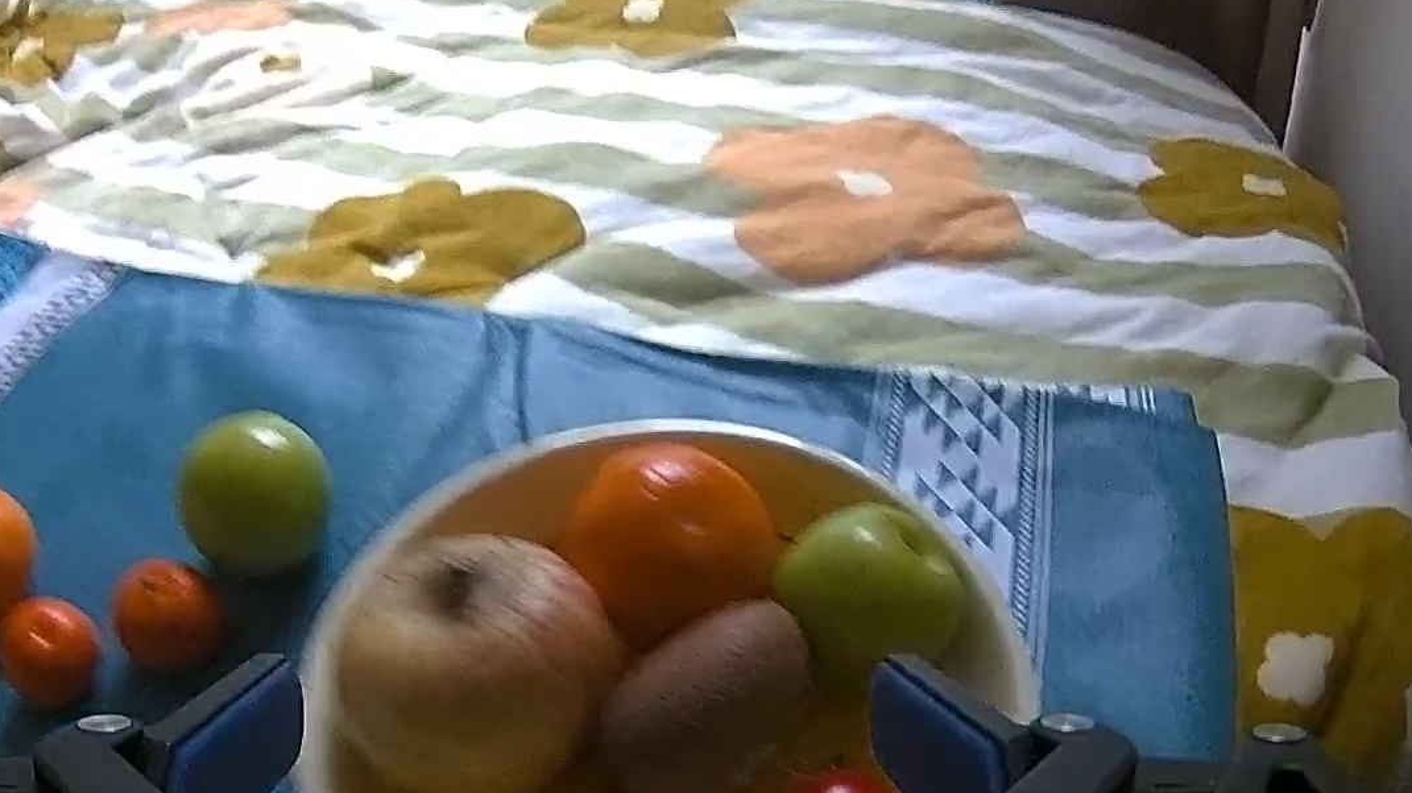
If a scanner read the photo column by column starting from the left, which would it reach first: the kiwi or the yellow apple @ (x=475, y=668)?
the yellow apple
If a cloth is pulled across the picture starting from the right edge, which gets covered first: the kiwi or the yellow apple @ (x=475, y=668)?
the kiwi
